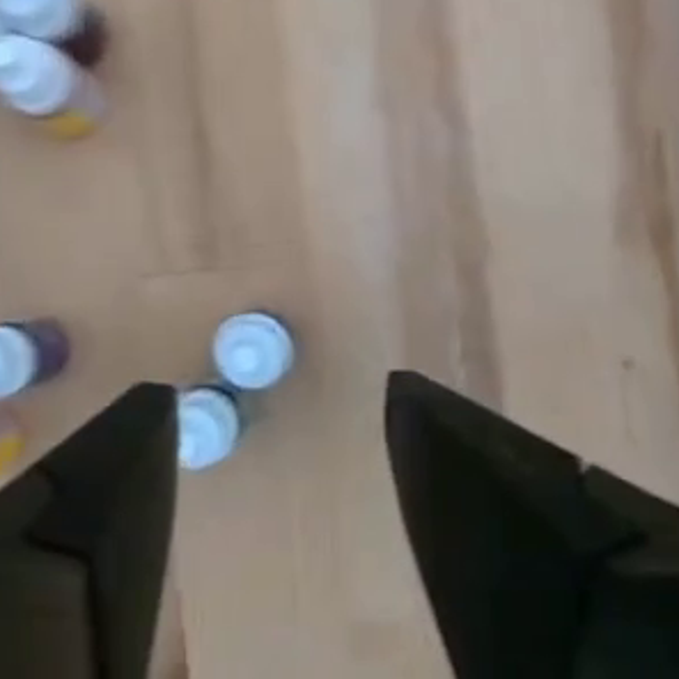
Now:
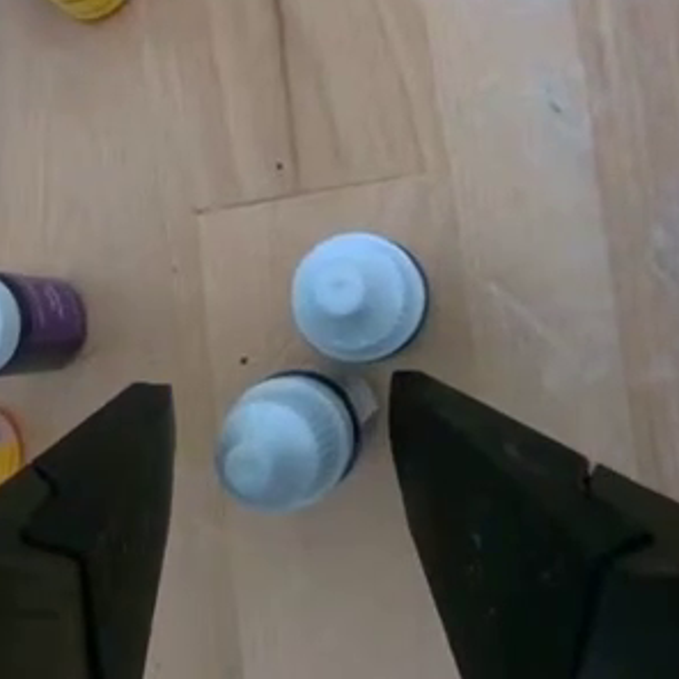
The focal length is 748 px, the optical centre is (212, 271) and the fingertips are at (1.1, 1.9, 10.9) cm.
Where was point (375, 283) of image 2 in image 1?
[264, 332]
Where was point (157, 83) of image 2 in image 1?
[117, 188]
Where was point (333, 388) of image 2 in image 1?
[230, 397]
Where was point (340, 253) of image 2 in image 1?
[242, 311]
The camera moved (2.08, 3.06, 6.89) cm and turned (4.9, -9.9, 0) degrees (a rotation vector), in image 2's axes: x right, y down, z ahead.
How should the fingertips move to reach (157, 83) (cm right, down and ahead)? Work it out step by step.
Same point in image 1: (117, 188)
Lens distortion: small
With the camera's turn undone = (117, 188) rotated by (-4.9, 9.9, 0) degrees = (247, 253)
Shift in y = 253 − 83 = 170 px
Pixels from centre = 253 − 271 = -18 px
Depth = (focal length × move down − pixels from centre × move ahead) ÷ shift = (748 × 3.06 − (-18) × 6.89) ÷ 170 = (2288.88 − (-124.02)) ÷ 170 = 2412.9 ÷ 170 = 14.2 cm
Right of the camera = (x − centre x) × depth ÷ focal length = (157 − 212) × 14.2 ÷ 748 = -1.0 cm
Down from the camera = (y − centre y) × depth ÷ focal length = (83 − 271) × 14.2 ÷ 748 = -3.6 cm
Offset = (right, down, depth) − fingertips = (-1.0, -3.6, 14.2) − (1.1, 1.9, 10.9) = (-2.1, -5.5, 3.3) cm
Between the fingers? no
